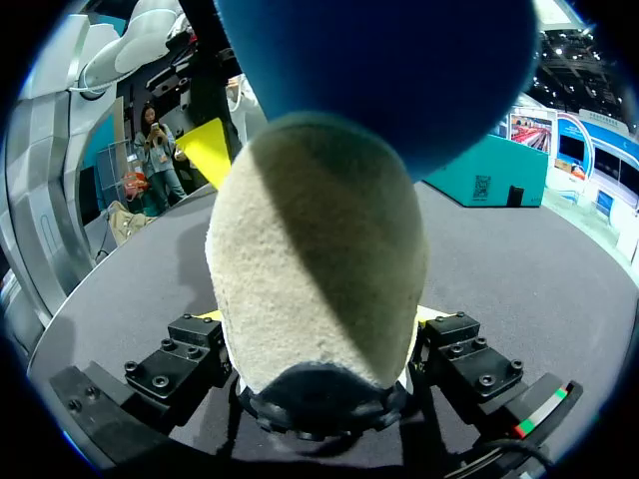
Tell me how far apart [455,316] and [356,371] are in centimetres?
5.2

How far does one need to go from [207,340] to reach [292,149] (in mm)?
71

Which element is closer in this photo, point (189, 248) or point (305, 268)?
point (305, 268)

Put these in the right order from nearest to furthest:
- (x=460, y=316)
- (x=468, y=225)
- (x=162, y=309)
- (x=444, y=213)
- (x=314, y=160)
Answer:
1. (x=314, y=160)
2. (x=460, y=316)
3. (x=162, y=309)
4. (x=468, y=225)
5. (x=444, y=213)

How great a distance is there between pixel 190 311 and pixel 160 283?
0.227 ft

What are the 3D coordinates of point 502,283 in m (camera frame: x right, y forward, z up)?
(0.172, 0.145, -0.052)

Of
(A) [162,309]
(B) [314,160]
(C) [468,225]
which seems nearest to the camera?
(B) [314,160]

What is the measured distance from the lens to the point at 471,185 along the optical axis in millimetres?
303

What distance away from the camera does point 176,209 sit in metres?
0.396

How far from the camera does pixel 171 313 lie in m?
0.136

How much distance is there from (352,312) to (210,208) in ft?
1.319

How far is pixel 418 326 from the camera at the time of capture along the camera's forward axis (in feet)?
0.255

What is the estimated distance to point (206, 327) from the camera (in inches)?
2.64

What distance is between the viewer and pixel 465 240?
0.222 m

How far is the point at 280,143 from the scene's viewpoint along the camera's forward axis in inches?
1.90

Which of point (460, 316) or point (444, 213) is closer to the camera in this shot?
point (460, 316)

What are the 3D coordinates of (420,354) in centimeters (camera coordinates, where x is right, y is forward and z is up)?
(4.1, 7.1, -5.3)

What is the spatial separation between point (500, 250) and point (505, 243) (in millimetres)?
30

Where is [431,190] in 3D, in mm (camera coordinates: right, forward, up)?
(233, 413, 86)

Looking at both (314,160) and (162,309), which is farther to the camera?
(162,309)

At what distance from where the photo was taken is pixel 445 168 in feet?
1.218

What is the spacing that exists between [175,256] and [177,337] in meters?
0.202

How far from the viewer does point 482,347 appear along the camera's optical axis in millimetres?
52
